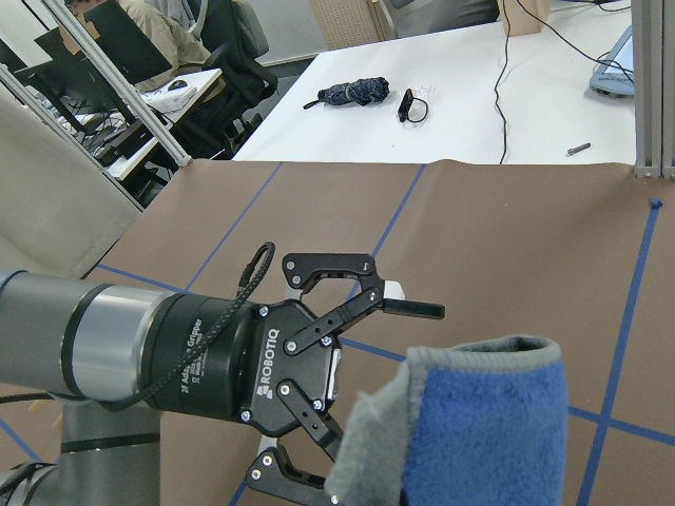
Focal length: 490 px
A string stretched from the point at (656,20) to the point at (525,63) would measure 0.713 m.
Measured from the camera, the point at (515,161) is 1.008 m away.
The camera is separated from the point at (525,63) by 1.210 m.
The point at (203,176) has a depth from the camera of 1.345 m.
